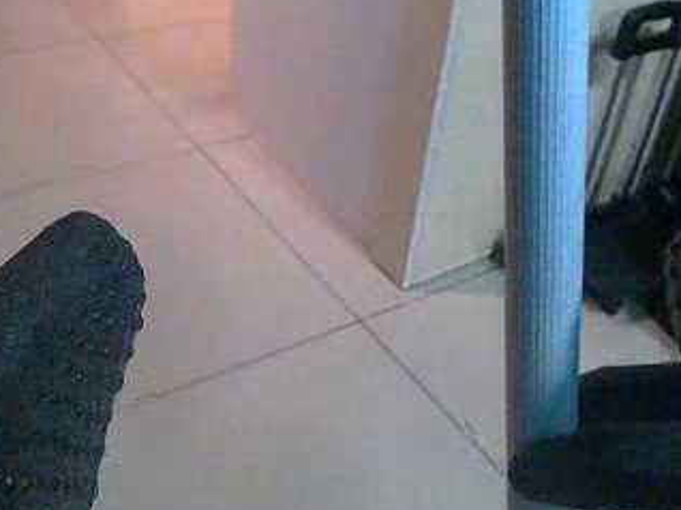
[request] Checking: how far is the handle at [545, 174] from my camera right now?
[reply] 18.0 cm
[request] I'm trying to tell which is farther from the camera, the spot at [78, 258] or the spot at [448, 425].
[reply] the spot at [448, 425]
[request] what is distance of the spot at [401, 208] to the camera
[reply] 119.4 cm
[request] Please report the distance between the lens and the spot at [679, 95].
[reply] 134.4 cm
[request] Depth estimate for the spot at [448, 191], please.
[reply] 117.9 cm
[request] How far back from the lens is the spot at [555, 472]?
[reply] 21.5 cm
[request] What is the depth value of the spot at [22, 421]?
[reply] 7.1 cm
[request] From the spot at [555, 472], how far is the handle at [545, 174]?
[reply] 7.9 cm
